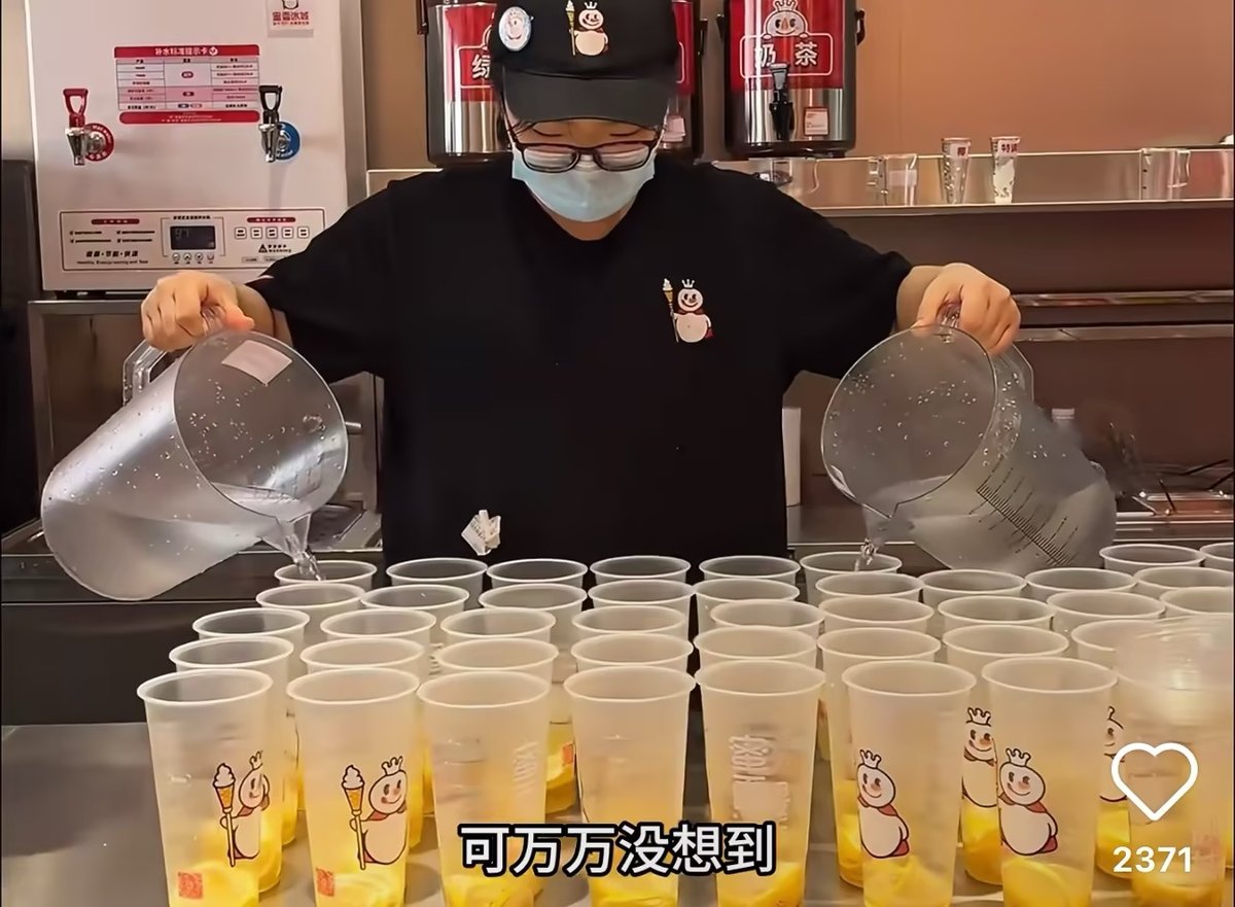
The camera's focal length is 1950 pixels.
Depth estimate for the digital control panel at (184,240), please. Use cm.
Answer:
The digital control panel at (184,240) sits about 273.2 cm away.
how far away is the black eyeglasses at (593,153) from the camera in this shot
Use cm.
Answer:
The camera is 186.1 cm from the black eyeglasses at (593,153).
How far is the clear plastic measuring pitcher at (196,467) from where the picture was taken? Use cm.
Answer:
That's 171.5 cm.
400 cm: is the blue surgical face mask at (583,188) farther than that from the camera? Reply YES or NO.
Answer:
NO
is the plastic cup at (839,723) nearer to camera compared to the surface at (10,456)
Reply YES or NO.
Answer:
YES
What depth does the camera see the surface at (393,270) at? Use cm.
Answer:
It's 198.5 cm away.
